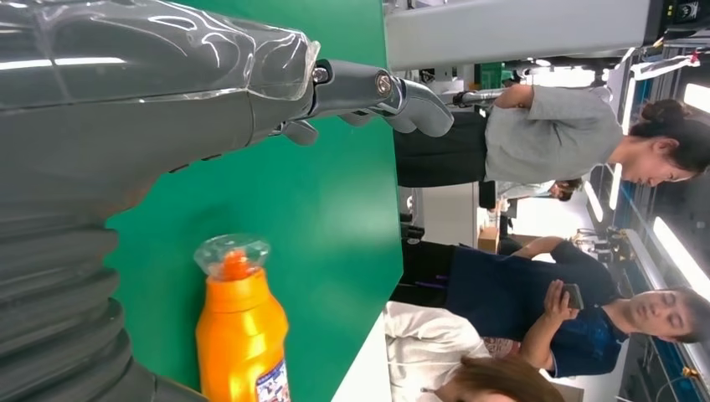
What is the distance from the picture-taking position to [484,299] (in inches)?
52.66

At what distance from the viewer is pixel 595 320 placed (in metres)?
1.225

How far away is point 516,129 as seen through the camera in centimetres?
108.0

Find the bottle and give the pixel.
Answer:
(242, 331)

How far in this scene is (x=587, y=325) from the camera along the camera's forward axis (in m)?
1.222

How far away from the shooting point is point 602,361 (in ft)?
3.985
